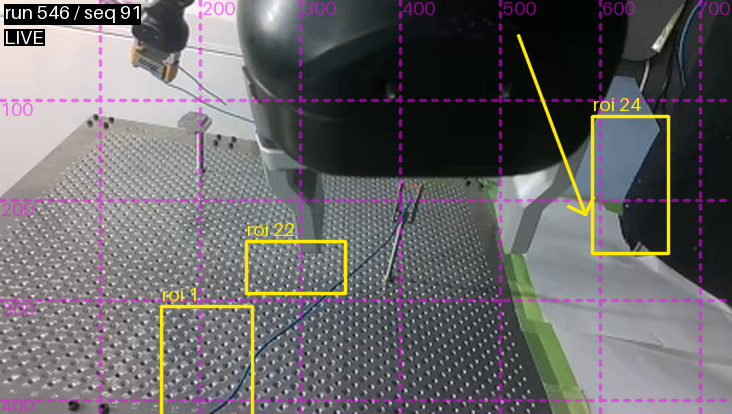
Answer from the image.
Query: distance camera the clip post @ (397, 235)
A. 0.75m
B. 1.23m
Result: A
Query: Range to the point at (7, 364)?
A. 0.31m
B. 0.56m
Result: B
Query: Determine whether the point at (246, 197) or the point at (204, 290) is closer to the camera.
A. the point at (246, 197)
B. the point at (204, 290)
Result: B
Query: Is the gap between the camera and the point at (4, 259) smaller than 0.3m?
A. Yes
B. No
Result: B
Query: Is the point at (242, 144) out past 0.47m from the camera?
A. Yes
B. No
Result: A
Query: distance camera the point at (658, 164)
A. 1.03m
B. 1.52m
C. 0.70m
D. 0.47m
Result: A
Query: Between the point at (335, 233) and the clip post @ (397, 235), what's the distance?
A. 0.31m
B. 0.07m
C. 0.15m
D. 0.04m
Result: C
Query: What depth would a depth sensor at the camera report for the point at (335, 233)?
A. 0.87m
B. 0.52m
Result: A
